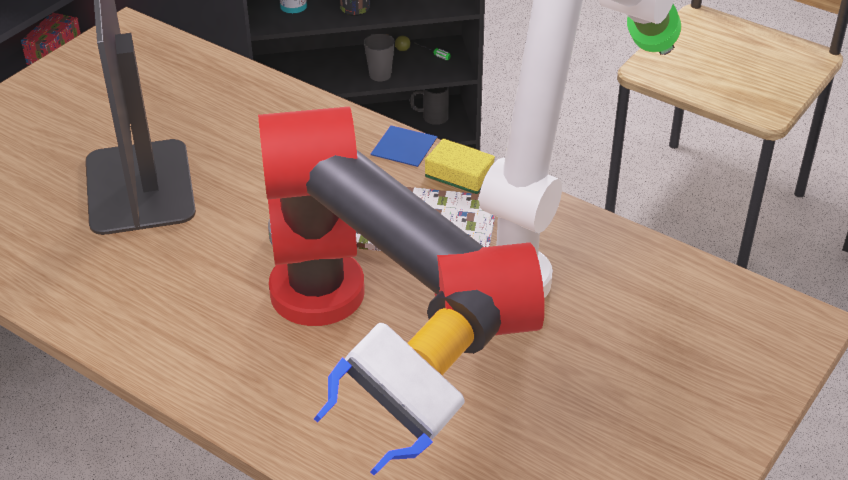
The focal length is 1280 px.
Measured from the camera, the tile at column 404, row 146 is seven feet away.
